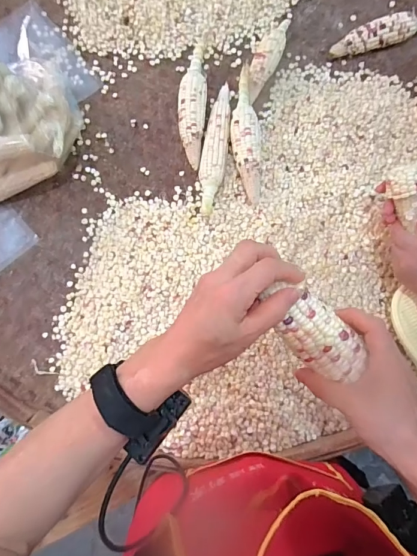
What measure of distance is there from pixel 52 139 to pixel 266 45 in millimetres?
416

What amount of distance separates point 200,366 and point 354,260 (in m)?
0.438

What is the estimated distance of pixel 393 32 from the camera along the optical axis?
0.686 m

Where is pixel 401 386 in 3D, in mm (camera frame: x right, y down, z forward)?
(151, 85, 290)

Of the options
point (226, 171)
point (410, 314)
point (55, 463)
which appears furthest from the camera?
point (226, 171)

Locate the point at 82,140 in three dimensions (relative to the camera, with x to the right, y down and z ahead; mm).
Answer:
(-236, -257, 691)

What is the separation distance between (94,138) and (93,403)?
1.844 ft

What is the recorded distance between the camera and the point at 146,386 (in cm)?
27.8

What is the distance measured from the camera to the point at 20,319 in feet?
2.053

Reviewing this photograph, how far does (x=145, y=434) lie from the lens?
31.2 centimetres

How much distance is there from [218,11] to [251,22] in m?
0.066

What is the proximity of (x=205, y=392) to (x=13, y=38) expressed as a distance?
76.6cm

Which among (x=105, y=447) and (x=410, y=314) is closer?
(x=105, y=447)

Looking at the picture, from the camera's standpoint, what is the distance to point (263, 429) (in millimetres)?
581

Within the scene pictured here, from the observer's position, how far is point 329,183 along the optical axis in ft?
2.112

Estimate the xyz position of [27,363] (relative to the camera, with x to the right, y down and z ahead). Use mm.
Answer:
(-297, 140, 607)

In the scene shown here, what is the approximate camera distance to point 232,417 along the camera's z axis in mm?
573

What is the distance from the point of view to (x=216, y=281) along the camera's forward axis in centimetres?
28.6

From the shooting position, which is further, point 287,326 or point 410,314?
point 410,314

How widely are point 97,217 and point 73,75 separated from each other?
286mm

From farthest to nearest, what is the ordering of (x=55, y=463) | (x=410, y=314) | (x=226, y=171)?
(x=226, y=171) > (x=410, y=314) > (x=55, y=463)

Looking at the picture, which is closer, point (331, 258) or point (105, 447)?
point (105, 447)

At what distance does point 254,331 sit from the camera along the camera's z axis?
0.278 metres
